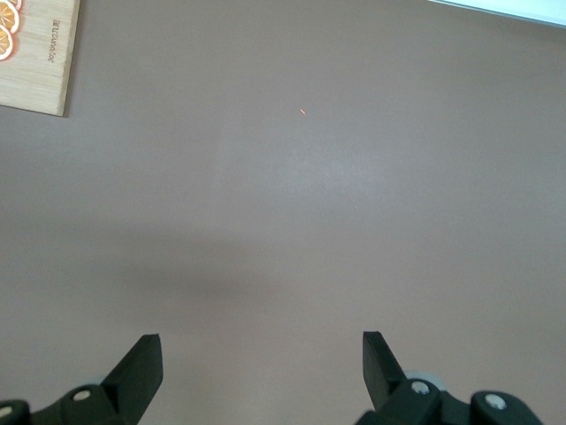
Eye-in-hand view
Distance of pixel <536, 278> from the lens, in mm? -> Estimated at 645 millimeters.
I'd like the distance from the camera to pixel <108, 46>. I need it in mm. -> The depth is 590 millimeters.
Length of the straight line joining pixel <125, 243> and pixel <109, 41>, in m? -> That's roughly 0.355 meters.
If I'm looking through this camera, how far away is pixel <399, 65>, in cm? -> It's 61.0 centimeters away.
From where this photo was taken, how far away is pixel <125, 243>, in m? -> The camera is 0.612 meters from pixel <125, 243>.
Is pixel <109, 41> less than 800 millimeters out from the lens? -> Yep.
